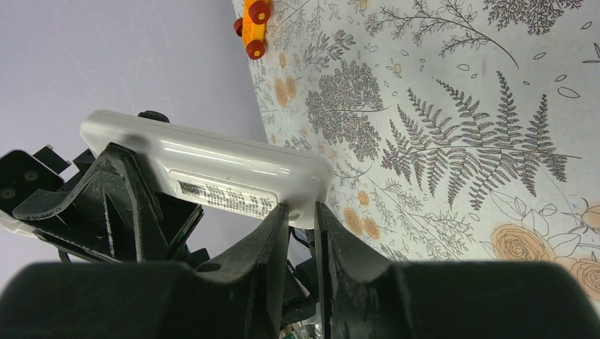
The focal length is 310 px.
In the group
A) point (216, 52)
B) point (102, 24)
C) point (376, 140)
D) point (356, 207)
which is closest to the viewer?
point (376, 140)

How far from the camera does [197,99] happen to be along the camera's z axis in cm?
62.0

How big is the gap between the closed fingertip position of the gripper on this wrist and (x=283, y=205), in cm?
1.2

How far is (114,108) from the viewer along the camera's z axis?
22.04 inches

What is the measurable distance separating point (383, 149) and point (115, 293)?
0.284m

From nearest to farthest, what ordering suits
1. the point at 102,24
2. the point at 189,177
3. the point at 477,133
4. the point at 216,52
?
the point at 189,177
the point at 477,133
the point at 102,24
the point at 216,52

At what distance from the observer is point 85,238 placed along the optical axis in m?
0.188

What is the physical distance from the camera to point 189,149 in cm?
14.2

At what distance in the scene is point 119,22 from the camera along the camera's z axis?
0.534m

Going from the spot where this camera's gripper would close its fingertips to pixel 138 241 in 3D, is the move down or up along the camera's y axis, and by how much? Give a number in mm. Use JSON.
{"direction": "down", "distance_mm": 19}

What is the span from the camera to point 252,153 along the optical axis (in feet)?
0.463

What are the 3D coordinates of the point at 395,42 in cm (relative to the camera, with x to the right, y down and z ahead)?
(7.2, -10.3, 23.9)

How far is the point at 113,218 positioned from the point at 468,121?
23.0cm

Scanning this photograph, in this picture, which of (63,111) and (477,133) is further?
(63,111)

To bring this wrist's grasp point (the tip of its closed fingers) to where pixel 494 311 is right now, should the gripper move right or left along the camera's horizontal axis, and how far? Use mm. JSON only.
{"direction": "right", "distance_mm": 20}

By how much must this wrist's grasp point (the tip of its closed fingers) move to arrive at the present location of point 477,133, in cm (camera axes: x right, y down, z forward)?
(11.7, -4.5, 5.4)

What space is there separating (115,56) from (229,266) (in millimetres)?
612

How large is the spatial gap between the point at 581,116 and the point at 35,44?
0.691m

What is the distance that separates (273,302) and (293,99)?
371 mm

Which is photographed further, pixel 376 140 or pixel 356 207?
pixel 356 207

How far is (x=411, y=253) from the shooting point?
0.314 meters

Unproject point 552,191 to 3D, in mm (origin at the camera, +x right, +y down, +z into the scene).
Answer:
(144, 10, 174)

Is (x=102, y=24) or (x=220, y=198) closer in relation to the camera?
(x=220, y=198)

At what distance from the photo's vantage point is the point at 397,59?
24.3 cm

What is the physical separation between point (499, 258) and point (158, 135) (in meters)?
0.238

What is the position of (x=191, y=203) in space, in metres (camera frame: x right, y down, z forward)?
(-0.078, 0.021, 0.213)

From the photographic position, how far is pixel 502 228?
0.210 metres
